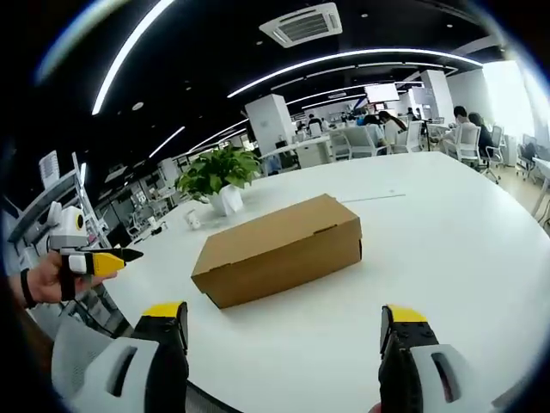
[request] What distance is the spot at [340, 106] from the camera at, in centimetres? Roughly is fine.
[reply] Roughly 539 centimetres.
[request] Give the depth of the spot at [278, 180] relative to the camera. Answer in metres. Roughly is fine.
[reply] Roughly 1.08 metres.
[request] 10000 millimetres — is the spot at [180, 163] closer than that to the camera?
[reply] Yep.
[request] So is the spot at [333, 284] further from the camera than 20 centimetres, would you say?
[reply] Yep.
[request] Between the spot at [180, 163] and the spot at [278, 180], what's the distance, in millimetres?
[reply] Roughly 5911 millimetres.
